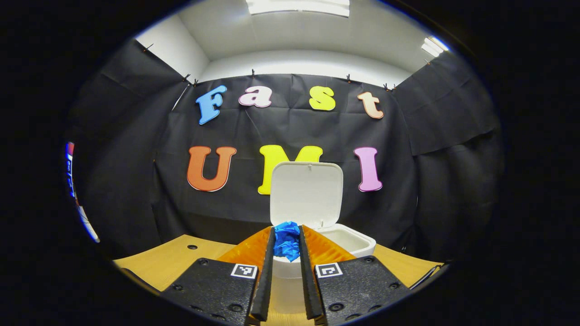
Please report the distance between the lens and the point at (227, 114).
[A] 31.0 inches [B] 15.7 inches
A
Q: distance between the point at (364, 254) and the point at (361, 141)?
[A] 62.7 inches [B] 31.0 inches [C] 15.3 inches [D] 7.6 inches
B
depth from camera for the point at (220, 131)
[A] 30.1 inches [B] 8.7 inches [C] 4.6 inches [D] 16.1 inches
A
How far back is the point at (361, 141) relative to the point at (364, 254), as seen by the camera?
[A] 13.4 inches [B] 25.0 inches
B
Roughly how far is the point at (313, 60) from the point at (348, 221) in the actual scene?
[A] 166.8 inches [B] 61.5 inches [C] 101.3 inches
B
